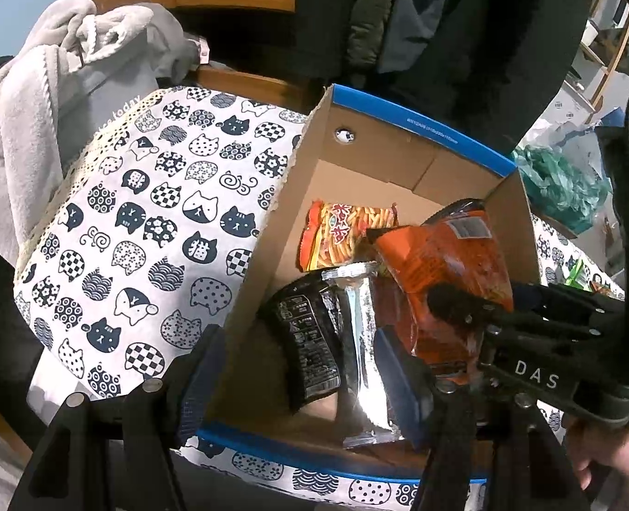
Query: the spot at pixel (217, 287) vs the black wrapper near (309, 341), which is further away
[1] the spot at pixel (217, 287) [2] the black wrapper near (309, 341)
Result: [1]
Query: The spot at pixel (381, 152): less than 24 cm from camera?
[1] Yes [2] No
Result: [2]
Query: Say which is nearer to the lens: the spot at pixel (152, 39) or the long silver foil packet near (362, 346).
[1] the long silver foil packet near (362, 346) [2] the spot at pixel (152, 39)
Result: [1]
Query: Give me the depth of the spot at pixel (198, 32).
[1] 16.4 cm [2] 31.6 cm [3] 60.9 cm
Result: [3]
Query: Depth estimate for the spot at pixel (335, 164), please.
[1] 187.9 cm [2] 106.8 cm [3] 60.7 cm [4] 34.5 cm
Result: [4]
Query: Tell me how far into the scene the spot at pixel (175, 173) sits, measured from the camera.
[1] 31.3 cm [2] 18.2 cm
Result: [1]
